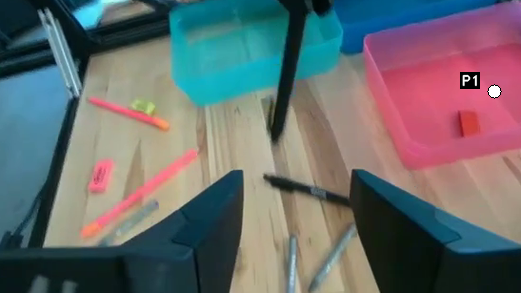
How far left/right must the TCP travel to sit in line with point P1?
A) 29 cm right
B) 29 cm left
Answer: A)
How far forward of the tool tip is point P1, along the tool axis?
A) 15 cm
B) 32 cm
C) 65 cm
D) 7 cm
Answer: B)
